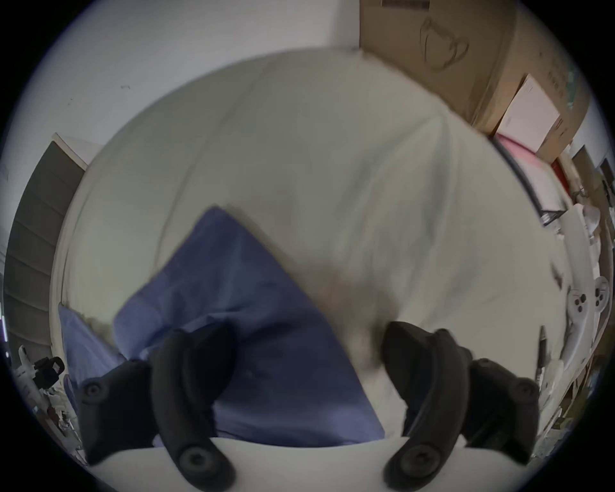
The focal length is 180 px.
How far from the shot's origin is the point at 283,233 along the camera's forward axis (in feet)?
0.388

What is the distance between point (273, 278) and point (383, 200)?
0.303ft

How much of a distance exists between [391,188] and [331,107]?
0.429 feet

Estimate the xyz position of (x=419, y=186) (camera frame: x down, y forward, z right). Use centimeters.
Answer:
(-4.7, 12.2, 8.9)

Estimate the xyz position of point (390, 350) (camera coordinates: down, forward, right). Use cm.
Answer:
(5.9, 8.6, 4.7)

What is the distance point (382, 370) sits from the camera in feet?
0.274

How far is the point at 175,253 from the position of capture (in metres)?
0.120

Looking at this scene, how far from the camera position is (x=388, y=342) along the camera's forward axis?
3.40 inches

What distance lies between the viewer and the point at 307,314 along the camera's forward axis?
0.314 feet

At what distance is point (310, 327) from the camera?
0.304 feet

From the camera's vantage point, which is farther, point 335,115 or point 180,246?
point 335,115

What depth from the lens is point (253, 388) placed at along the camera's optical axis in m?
0.082

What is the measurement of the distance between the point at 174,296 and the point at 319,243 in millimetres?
110

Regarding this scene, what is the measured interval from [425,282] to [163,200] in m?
0.236

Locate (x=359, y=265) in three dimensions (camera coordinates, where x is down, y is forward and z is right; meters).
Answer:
(0.011, 0.106, 0.031)

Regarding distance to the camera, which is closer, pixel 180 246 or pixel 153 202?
pixel 180 246

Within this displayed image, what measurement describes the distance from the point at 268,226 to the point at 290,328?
67mm

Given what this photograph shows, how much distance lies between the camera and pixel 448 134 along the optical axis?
0.147m

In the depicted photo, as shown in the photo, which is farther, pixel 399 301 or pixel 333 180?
pixel 333 180

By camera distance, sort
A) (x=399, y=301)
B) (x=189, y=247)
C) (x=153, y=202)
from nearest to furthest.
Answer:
1. (x=399, y=301)
2. (x=189, y=247)
3. (x=153, y=202)

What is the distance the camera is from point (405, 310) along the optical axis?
9.4 centimetres

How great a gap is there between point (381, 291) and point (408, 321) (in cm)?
2.6

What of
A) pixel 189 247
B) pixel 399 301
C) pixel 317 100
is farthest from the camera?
pixel 317 100
